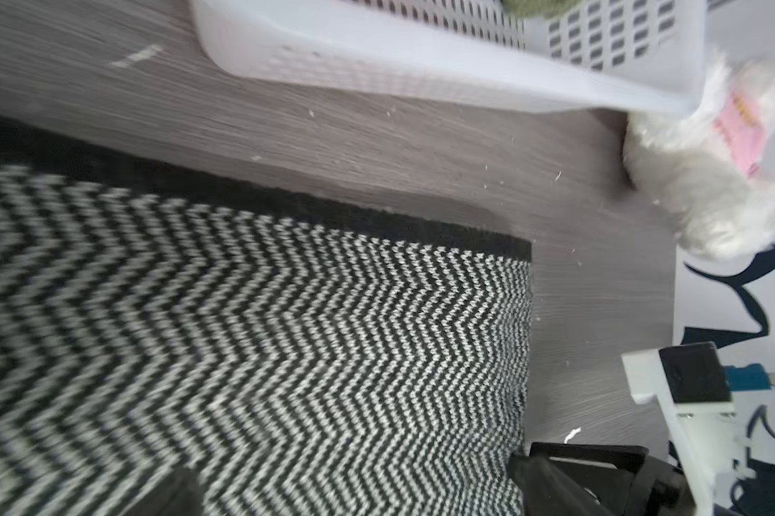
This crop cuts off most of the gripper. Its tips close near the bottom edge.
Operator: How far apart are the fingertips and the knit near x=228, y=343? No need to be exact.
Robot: Approx. 10 cm.
